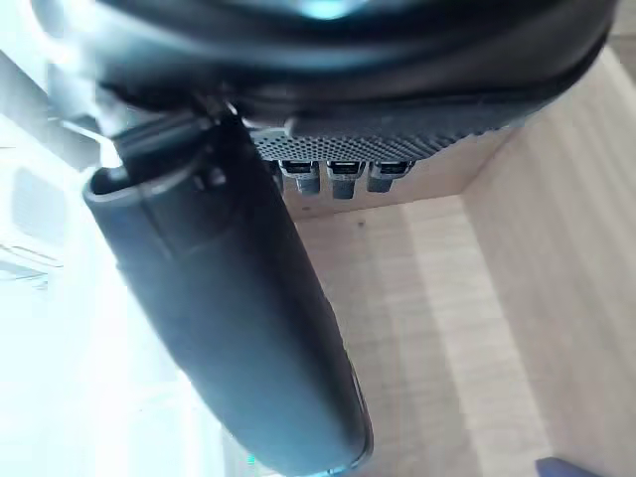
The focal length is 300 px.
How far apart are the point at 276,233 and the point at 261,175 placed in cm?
1.1

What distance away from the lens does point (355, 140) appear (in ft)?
0.225

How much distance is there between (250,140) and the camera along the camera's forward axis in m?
0.054

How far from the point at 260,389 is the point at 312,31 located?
6.7 cm

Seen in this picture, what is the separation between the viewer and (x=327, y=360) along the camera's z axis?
0.231 feet

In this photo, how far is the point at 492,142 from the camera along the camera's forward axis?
18.99 inches

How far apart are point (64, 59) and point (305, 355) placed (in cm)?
6.6

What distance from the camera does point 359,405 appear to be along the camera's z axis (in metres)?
0.086

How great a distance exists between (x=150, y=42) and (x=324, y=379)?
71mm

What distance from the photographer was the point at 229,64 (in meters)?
0.043

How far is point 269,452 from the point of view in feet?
0.249

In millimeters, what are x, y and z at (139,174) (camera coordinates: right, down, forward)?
(-29, -10, 47)

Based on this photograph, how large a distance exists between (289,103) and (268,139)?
0.051ft

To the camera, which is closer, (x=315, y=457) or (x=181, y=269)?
(x=181, y=269)

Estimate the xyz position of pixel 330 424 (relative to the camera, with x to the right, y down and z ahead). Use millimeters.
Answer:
(2, 47, 76)

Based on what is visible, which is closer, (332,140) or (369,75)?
(369,75)

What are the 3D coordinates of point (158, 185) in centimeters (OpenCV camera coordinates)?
(-2.5, -0.8, 4.6)

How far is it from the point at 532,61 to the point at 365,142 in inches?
1.29

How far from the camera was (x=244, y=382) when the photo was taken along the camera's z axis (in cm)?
6.4

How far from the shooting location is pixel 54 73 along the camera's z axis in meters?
0.045
